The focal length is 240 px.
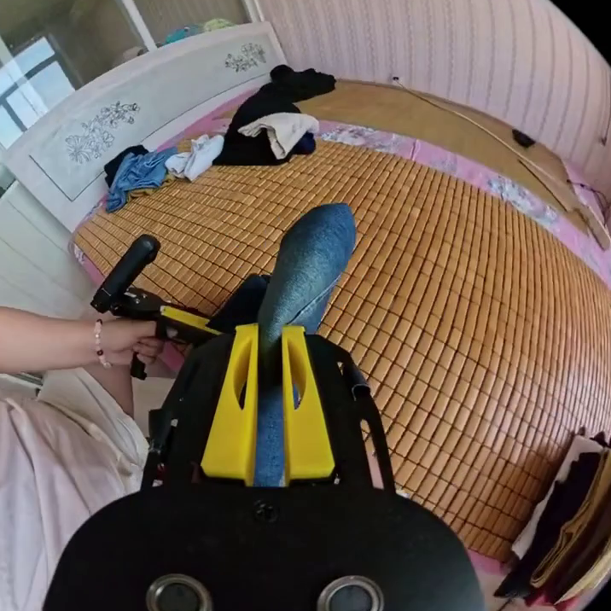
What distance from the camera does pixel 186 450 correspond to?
0.178 ft

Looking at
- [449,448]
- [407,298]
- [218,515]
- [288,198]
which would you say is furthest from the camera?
[288,198]

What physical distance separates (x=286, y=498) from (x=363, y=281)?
43.5cm

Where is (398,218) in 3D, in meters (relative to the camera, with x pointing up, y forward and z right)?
(0.205, 0.524, 0.222)

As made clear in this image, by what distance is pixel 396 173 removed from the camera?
1.993 feet

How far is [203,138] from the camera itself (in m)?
0.705

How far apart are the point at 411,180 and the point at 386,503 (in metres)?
0.730

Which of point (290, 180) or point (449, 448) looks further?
point (290, 180)

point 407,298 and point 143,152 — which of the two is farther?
point 143,152

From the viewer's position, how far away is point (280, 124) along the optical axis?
24.42 inches

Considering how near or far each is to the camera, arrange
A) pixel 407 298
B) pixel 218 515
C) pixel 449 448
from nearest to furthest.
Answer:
pixel 218 515 < pixel 449 448 < pixel 407 298

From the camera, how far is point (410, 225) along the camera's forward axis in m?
0.510

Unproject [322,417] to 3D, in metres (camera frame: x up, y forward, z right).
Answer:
(-0.035, 0.071, 0.006)

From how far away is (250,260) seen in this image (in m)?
0.502

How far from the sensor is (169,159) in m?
0.681

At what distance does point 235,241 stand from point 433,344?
1.538ft

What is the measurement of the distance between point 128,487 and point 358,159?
0.960m

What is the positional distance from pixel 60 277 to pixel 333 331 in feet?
4.665

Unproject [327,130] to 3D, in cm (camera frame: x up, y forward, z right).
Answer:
(66.4, 77.5, 10.3)

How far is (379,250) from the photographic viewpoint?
0.487 m

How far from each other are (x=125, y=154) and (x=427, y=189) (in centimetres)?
107.2

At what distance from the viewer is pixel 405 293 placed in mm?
429

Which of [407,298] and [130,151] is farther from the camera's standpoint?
[130,151]
